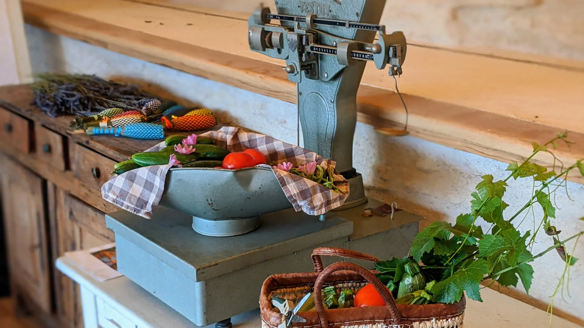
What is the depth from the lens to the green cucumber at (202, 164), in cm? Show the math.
Opposite edges: (182, 164), (222, 164)
Physical span across the line of sight ≈ 9.0 cm
Apparent span = 222 − 182 = 40 px
Focal length ≈ 1200 px
Depth = focal length × physical span / apparent span = 1200 × 9.0 / 40 = 270.0 cm
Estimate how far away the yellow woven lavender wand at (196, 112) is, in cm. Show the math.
Opposite edges: (184, 114), (212, 114)
Physical span across the line of sight ≈ 8.1 cm
Apparent span = 212 − 184 = 28 px
Depth = focal length × physical span / apparent span = 1200 × 8.1 / 28 = 347.1 cm
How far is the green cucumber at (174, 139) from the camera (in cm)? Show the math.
Opposite edges: (164, 141), (186, 137)
Physical span across the line of sight ≈ 5.4 cm
Apparent span = √((186 − 164)² + (141 − 137)²) = 22 px
Depth = focal length × physical span / apparent span = 1200 × 5.4 / 22 = 294.5 cm
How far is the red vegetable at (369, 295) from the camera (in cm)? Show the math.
Opposite edges: (353, 302), (384, 302)
Physical span across the line of sight ≈ 6.5 cm
Apparent span = 384 − 353 = 31 px
Depth = focal length × physical span / apparent span = 1200 × 6.5 / 31 = 251.6 cm
